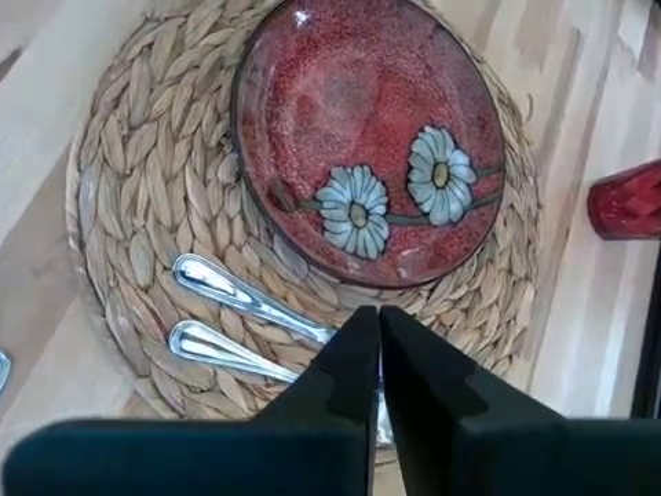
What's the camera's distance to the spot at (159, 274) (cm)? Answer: 25.9 centimetres or so.
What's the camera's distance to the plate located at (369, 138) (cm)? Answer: 31.3 centimetres or so.
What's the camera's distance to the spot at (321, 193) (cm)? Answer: 29.4 centimetres or so.
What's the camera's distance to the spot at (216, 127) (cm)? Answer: 28.3 centimetres or so.
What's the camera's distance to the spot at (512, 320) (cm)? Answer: 36.5 centimetres or so.
